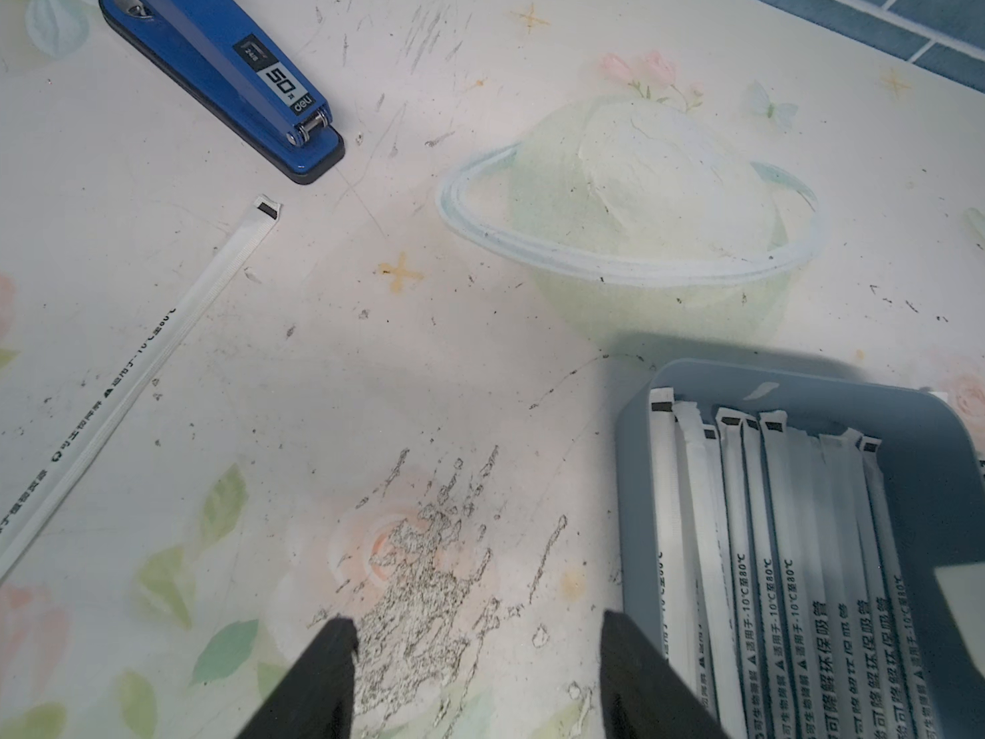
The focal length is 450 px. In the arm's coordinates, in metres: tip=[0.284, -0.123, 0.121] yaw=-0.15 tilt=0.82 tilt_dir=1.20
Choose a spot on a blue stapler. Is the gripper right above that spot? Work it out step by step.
Blue stapler: pixel (165, 5)
Going straight down, the gripper lands at: (418, 574)
Offset right in the picture ≈ -0.132 m
Offset up in the picture ≈ 0.238 m
Picture right, in the arm's axes = (cos(yaw), sin(yaw)) = (cos(-0.15), sin(-0.15)) = (0.989, -0.149)
Picture up, in the arm's axes = (-sin(yaw), cos(yaw)) = (0.149, 0.989)
Move = offset right × picture right + offset up × picture up = -0.132 × (0.989, -0.149) + 0.238 × (0.149, 0.989) = (-0.095, 0.255) m
Goal = tip + move = (0.284, -0.123) + (-0.095, 0.255) = (0.189, 0.132) m
Distance to move = √((-0.095)² + 0.255²) = 0.272 m
Lined up (within 0.02 m)? 0.272 ≥ 0.02, so no
